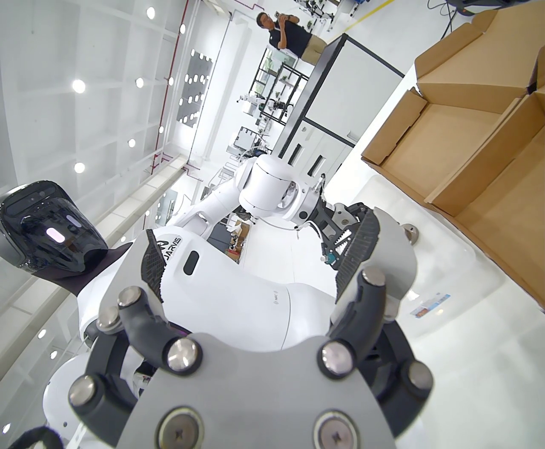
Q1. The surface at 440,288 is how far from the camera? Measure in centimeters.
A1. 33.1 cm

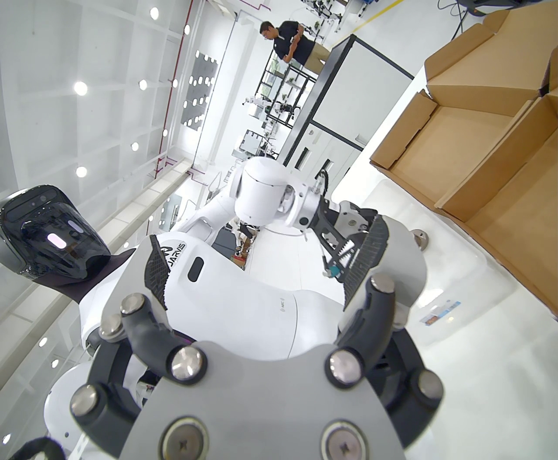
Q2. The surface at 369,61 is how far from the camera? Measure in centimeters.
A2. 83.5 cm

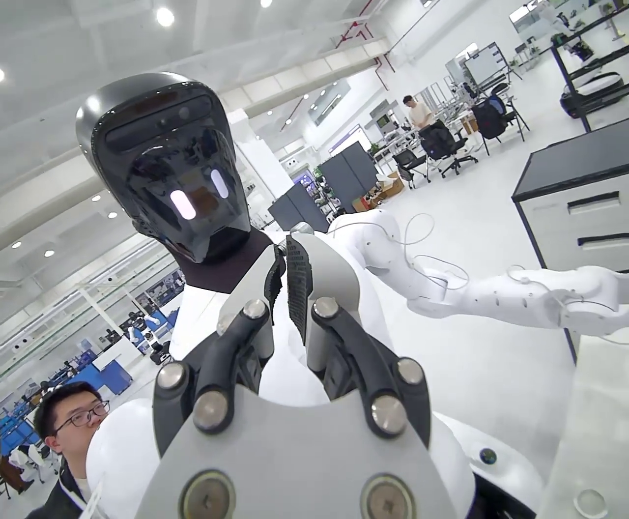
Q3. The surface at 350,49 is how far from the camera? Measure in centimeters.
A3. 601.9 cm

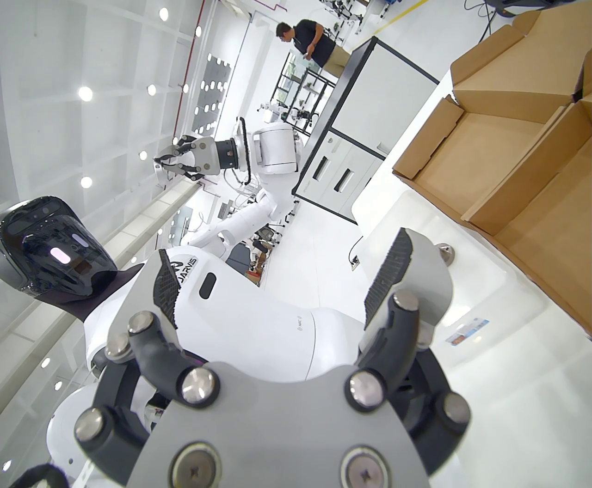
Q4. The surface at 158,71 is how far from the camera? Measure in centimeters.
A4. 511.4 cm

